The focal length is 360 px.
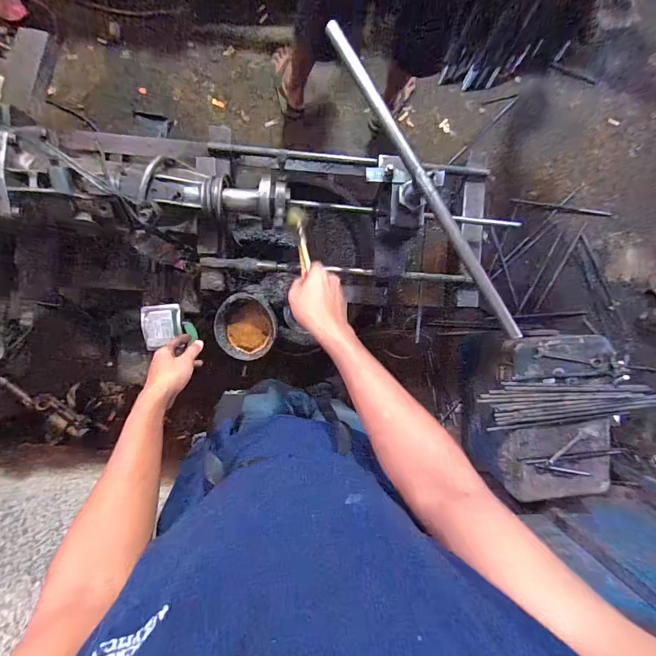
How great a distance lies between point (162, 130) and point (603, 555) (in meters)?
1.754

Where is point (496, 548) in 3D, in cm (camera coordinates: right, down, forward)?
(14.5, 19.0, 30.9)

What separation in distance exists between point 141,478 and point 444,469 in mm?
334

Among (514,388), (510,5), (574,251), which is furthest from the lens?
(574,251)

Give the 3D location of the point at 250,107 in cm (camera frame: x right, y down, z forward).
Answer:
(-28.5, -81.3, 132.5)

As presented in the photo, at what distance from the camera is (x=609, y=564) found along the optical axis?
0.900 m

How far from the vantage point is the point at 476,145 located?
1.504 meters

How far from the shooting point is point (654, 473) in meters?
1.430

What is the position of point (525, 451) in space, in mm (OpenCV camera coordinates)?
(595, 374, 1086)

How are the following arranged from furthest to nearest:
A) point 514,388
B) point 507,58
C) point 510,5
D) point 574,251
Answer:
point 574,251, point 507,58, point 510,5, point 514,388

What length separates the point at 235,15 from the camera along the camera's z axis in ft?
4.206

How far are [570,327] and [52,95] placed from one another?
2038 millimetres

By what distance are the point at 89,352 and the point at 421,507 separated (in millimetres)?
1297

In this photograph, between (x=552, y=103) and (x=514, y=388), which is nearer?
(x=514, y=388)

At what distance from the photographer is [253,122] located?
4.363ft

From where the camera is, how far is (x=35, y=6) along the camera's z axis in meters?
1.206

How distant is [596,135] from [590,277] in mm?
593

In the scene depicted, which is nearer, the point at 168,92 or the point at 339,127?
the point at 168,92

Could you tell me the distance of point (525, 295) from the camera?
1.433 meters

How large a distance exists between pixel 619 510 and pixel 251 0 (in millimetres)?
2250

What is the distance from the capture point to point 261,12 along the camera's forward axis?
127.8 cm

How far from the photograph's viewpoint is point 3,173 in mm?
522
